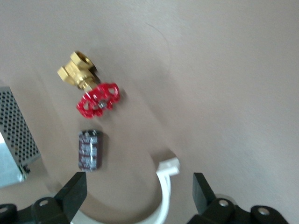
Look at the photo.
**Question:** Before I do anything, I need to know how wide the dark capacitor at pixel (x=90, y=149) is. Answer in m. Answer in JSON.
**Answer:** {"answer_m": 0.028}

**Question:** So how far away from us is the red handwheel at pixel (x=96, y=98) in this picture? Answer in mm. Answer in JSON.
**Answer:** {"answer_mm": 186}

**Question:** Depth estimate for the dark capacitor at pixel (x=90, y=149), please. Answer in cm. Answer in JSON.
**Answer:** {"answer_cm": 21.9}

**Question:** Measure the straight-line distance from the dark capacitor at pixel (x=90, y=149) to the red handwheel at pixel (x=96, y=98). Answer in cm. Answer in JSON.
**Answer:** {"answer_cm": 7.0}

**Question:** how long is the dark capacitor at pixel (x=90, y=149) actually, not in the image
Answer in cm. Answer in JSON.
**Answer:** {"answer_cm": 5.1}

